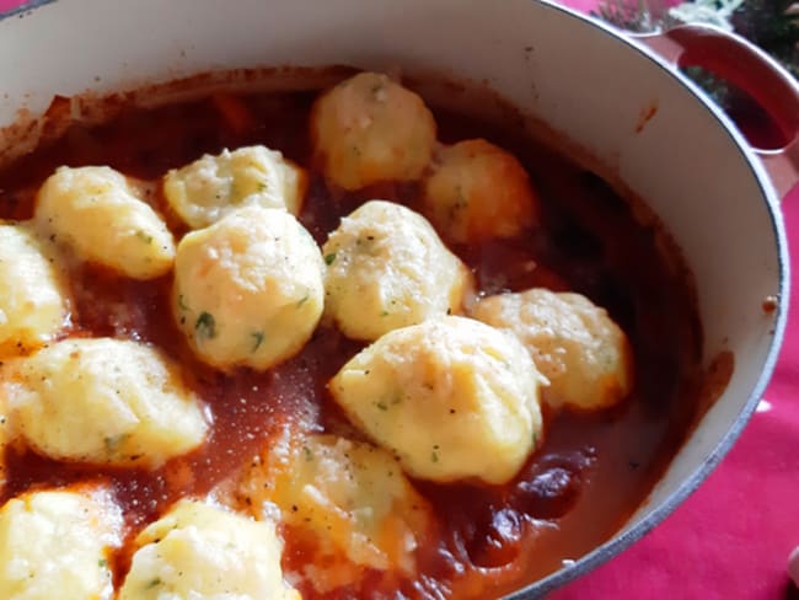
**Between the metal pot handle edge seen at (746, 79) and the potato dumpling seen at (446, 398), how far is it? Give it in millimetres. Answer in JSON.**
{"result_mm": 162}

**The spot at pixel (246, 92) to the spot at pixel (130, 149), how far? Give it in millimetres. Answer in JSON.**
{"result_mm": 56}

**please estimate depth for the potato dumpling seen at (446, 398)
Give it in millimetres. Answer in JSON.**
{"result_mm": 458}

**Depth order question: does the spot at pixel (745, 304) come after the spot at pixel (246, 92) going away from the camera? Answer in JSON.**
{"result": false}

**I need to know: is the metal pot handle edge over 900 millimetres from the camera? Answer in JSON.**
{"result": false}

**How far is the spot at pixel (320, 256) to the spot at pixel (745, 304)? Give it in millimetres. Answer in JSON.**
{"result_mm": 150}

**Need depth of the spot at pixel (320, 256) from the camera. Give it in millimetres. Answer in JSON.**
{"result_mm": 506}

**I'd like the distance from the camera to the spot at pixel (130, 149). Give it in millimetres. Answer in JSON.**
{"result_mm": 565}

